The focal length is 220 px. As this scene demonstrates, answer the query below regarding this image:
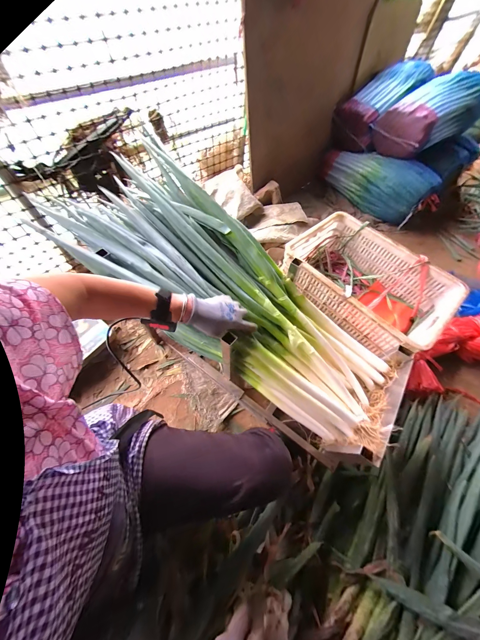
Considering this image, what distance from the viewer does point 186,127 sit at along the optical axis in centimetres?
93.8

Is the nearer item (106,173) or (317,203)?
(106,173)

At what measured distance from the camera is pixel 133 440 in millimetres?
413

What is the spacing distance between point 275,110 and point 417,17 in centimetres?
119.8

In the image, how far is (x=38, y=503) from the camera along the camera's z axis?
0.605ft

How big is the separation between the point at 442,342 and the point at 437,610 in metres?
0.759

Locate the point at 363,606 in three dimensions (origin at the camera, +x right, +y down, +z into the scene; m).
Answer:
(0.295, 0.680, 0.532)

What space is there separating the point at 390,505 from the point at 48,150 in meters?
1.435

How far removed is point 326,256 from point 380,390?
59.6 centimetres

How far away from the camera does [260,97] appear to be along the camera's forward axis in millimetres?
912

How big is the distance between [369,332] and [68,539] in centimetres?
77.8

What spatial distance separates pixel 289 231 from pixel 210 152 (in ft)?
1.674

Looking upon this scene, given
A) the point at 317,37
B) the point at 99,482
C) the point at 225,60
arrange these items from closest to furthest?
the point at 99,482 < the point at 225,60 < the point at 317,37

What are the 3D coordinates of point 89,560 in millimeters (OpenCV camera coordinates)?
(-161, 256, 239)

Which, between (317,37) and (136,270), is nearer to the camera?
(136,270)

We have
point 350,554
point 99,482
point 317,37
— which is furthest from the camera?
point 317,37

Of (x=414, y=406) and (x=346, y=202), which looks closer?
(x=414, y=406)

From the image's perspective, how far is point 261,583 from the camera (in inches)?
18.91

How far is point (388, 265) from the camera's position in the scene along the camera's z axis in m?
0.852

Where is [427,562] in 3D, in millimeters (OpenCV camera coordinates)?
(426, 551, 508)

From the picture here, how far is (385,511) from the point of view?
1.982 ft

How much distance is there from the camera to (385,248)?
832 millimetres

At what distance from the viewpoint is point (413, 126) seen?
1.021 meters
